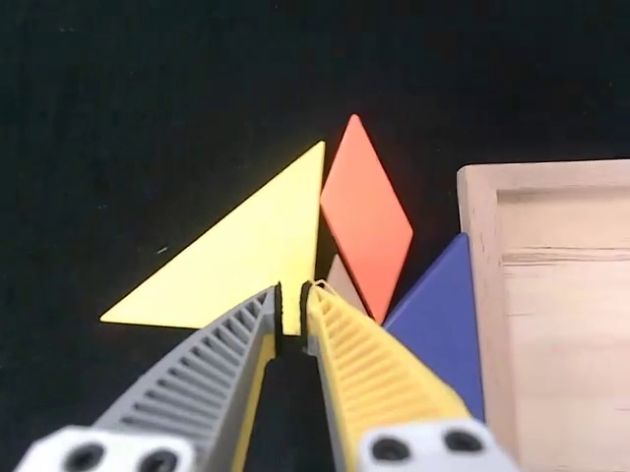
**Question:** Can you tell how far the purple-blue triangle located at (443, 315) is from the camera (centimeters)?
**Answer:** 15.2 centimeters

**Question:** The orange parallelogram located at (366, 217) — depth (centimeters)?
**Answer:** 15.8 centimeters

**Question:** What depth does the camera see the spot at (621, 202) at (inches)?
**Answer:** 6.5 inches

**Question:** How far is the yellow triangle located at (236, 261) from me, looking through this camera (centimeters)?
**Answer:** 15.6 centimeters

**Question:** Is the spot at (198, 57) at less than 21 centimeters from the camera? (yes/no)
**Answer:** yes

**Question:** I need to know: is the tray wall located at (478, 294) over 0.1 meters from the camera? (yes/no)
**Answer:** yes

